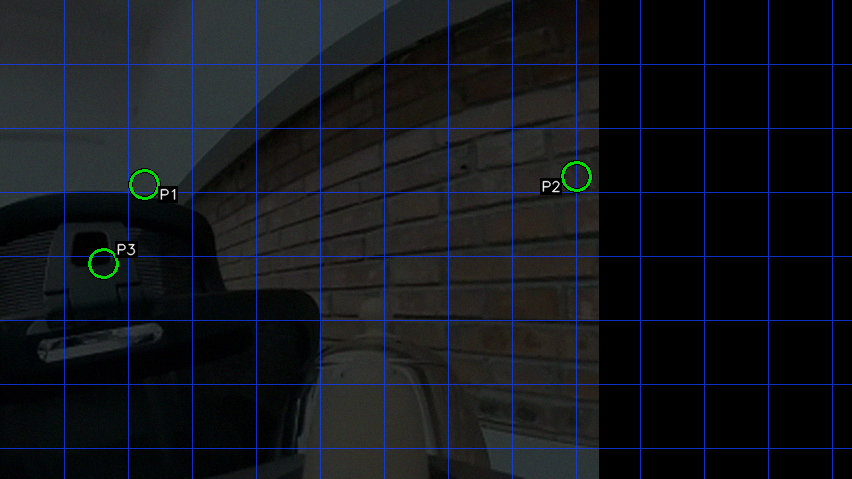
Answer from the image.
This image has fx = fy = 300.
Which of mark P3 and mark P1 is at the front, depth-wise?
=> mark P3
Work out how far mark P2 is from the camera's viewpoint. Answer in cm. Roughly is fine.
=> around 31 cm
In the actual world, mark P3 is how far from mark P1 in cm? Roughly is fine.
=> around 173 cm
